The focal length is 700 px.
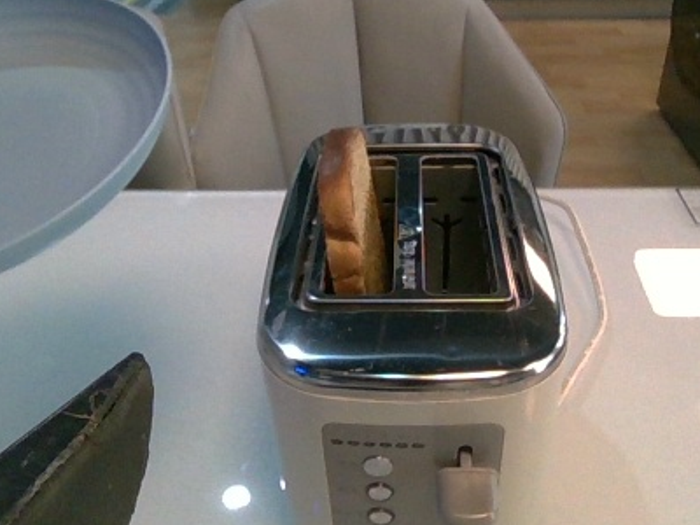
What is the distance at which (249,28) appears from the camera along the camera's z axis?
2.942ft

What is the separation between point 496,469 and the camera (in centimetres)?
33.6

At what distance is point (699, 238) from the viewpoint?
2.276 feet

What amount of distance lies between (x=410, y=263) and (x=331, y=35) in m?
0.64

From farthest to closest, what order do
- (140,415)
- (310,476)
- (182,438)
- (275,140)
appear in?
(275,140), (182,438), (310,476), (140,415)

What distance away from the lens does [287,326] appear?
33.2cm

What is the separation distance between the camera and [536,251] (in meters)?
0.37

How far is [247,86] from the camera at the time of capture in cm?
89.1

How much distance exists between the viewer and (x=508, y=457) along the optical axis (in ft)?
1.09

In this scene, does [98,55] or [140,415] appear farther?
[98,55]

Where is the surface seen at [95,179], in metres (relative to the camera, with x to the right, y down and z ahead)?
(-0.110, -0.036, 0.303)

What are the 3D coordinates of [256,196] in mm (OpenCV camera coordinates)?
(-107, -76, 807)

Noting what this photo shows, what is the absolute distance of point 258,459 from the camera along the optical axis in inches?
19.87

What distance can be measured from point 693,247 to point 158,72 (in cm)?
56.6

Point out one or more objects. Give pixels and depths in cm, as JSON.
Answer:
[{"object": "beige upholstered chair", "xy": [380, 63], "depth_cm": 94.5}, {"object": "bread", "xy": [350, 212], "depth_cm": 36.6}]

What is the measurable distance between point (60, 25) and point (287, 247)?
170 mm
